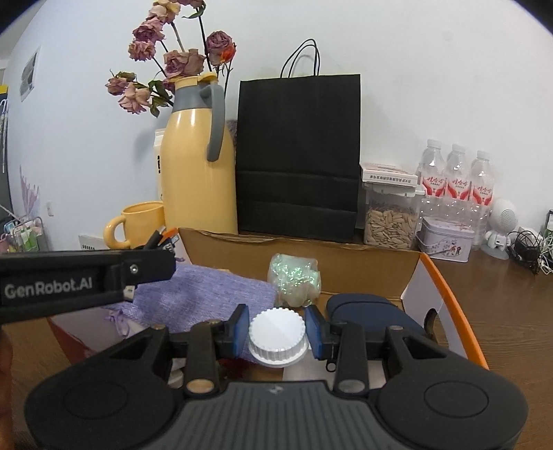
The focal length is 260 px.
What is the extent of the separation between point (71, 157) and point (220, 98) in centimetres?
103.8

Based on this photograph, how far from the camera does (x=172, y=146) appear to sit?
384 millimetres

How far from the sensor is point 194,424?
0.137 ft

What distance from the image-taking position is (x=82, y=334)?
0.455 ft

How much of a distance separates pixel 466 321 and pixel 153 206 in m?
0.552

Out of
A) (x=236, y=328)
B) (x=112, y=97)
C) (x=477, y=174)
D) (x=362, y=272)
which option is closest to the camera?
(x=236, y=328)

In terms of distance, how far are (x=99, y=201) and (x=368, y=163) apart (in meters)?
1.007

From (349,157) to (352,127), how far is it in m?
0.057

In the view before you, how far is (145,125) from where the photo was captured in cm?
67.8

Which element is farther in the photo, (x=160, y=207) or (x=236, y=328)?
(x=160, y=207)

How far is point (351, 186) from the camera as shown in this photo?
1.493 feet

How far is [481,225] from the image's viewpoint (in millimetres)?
439

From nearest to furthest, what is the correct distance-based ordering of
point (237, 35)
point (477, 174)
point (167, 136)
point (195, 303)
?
1. point (195, 303)
2. point (167, 136)
3. point (477, 174)
4. point (237, 35)

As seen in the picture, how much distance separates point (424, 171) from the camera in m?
0.460

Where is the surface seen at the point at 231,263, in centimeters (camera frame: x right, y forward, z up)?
(-6.2, 34.4, -1.8)

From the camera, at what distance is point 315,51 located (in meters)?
0.462

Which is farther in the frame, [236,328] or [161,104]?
[161,104]

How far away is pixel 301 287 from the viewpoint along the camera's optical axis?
26.5 cm

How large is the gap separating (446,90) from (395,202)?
0.319m

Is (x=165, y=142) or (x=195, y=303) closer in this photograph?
(x=195, y=303)

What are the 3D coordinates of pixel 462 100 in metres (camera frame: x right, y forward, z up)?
(0.421, 0.393, 0.339)

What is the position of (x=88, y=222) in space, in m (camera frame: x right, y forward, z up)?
(-0.866, 0.945, 0.128)

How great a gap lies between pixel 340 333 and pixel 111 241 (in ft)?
1.514
